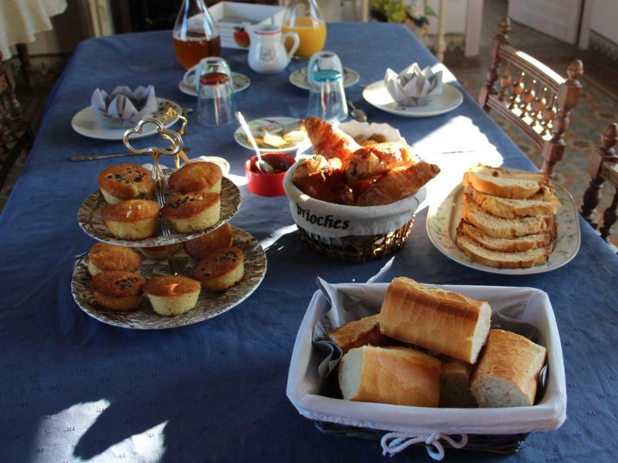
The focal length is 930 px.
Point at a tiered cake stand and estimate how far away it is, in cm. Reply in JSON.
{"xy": [166, 238], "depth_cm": 117.2}
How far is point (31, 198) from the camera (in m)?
1.485
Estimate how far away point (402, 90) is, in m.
1.802
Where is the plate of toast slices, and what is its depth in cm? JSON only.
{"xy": [506, 223], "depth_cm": 137.4}
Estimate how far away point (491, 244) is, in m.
1.338
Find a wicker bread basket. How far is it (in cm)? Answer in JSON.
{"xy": [351, 224], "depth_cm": 128.3}
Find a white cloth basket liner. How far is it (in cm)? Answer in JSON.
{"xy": [433, 415], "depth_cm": 98.2}
